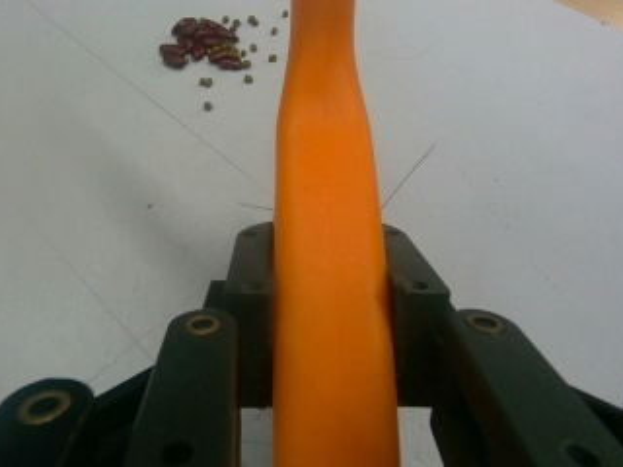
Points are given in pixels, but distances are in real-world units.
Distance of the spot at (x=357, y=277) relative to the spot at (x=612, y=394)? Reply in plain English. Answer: Best guess: 15.9 cm.
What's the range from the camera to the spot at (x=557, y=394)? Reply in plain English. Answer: About 5.7 cm from the camera.
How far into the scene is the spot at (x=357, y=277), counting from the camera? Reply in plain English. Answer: Somewhere near 8.4 cm.
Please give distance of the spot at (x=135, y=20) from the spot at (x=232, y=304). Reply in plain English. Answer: Around 27.7 cm, point to point.
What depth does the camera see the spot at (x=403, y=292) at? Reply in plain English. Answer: Maybe 7.9 cm.
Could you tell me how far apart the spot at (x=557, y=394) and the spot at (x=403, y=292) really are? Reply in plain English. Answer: About 2.8 cm.
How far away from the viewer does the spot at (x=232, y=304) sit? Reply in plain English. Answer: I'd estimate 7.6 cm.
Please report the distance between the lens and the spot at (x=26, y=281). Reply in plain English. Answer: Roughly 17.4 cm from the viewpoint.
